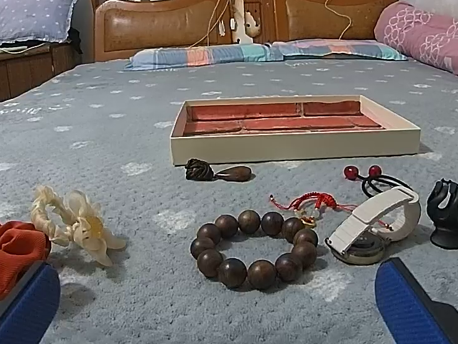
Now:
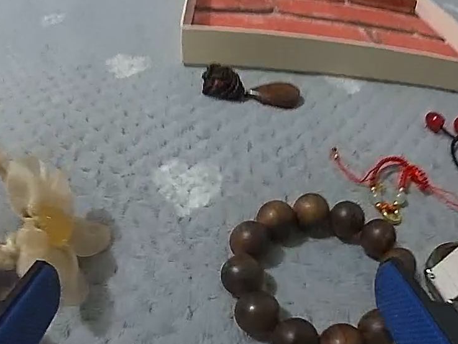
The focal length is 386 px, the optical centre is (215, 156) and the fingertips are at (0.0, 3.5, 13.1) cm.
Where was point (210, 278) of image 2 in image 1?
[185, 256]
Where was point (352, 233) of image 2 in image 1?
[277, 232]
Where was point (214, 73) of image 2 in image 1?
[192, 164]
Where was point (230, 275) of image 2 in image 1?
[195, 247]
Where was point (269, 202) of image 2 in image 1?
[221, 217]
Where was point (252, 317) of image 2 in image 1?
[207, 262]
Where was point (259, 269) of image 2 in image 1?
[213, 244]
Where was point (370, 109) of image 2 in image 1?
[303, 175]
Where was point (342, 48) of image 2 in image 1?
[285, 137]
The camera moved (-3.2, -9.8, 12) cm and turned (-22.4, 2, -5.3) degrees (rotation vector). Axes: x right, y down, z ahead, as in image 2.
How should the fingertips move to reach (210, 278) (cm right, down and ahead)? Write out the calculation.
In image 1: (185, 256)
Lens distortion: small
Corrected for the turn = (185, 256) rotated by (22.4, -2, 5.3) degrees = (170, 99)
Parallax in y = 99 - 278 = -179 px
Pixels from centre = 99 - 156 = -57 px
Depth = (focal length * move down - pixels from centre * move ahead) / parallax = (386 * (-9.8) - (-57) * 12) / (-179) = (-3782.8 - (-684)) / (-179) = -3098.8 / (-179) = 17.3 cm
Right of the camera: about -0.2 cm
Down from the camera: about 5.7 cm
From the fingertips = (right, down, depth) - fingertips = (-0.2, 5.7, 17.3) - (0.0, 3.5, 13.1) = (-0.2, 2.2, 4.2) cm
Would closing now pinch that exact spot? no
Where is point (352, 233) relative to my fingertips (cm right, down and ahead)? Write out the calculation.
In image 1: (277, 232)
Lens distortion: noticeable, but triangulation still works here
Corrected for the turn = (277, 232) rotated by (22.4, -2, 5.3) degrees = (263, 84)
Parallax in y = 84 - 233 = -149 px
Pixels from centre = 84 - 156 = -72 px
Depth = (focal length * move down - pixels from centre * move ahead) / parallax = (386 * (-9.8) - (-72) * 12) / (-149) = (-3782.8 - (-864)) / (-149) = -2918.8 / (-149) = 19.6 cm
Right of the camera: about 7.4 cm
Down from the camera: about 4.2 cm
From the fingertips = (right, down, depth) - fingertips = (7.4, 4.2, 19.6) - (0.0, 3.5, 13.1) = (7.4, 0.7, 6.5) cm
Would closing now pinch that exact spot? no
